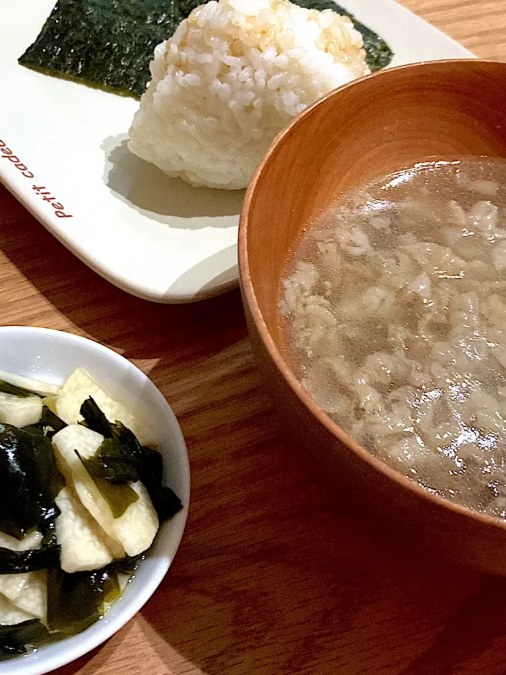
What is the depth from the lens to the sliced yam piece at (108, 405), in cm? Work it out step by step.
Edge pixels: (70, 373), (154, 445)
True size across the line of sight ~ 2.7 cm
Size in pixels = sqrt((154 - 70)**2 + (445 - 373)**2) = 111 px
Focal length ~ 800 px
Depth = focal length * true size / size in pixels = 800 * 2.7 / 111 = 19.5 cm
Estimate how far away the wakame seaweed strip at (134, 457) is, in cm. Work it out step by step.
Edge pixels: (83, 424), (181, 503)
True size across the line of sight ~ 2.9 cm
Size in pixels = sqrt((181 - 83)**2 + (503 - 424)**2) = 126 px
Depth = focal length * true size / size in pixels = 800 * 2.9 / 126 = 18.4 cm
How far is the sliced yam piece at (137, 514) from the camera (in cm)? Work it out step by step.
Edge pixels: (67, 425), (144, 552)
True size across the line of sight ~ 3.2 cm
Size in pixels = sqrt((144 - 67)**2 + (552 - 425)**2) = 149 px
Depth = focal length * true size / size in pixels = 800 * 3.2 / 149 = 17.2 cm
